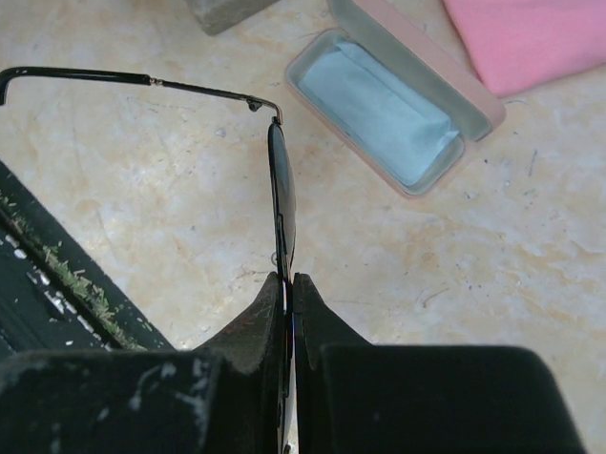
Estimate depth: point (x=441, y=97). Answer: 27.6 centimetres
Estimate depth: point (x=178, y=41). Answer: 35.1 centimetres
Estimate depth: point (x=223, y=104). Answer: 34.2 centimetres
